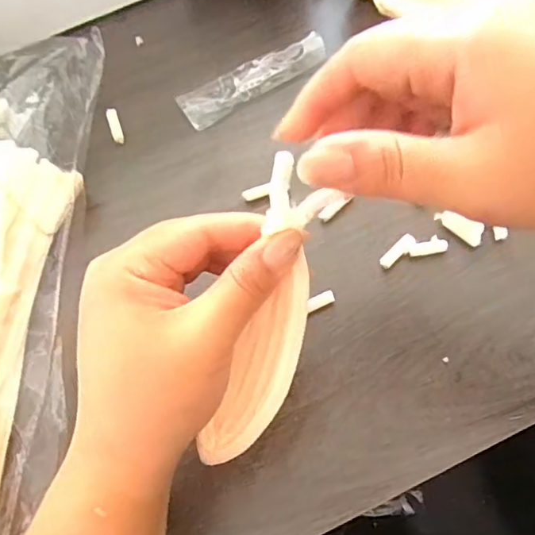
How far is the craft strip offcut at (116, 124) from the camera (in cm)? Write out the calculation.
Endpoints: (109, 108), (120, 145)
Real size ≈ 2.8 cm
Size in pixels = √((120 - 109)² + (145 - 108)²) = 39 px
Focal length ≈ 520 px
Distance = focal length · real size / size in pixels = 520 · 2.8 / 39 = 37.3 cm
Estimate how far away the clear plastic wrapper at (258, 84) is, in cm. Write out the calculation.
Endpoints: (185, 116), (324, 46)
Real size ≈ 11.4 cm
Size in pixels = √((324 - 185)² + (116 - 46)²) = 156 px
Distance = focal length · real size / size in pixels = 520 · 11.4 / 156 = 38.0 cm
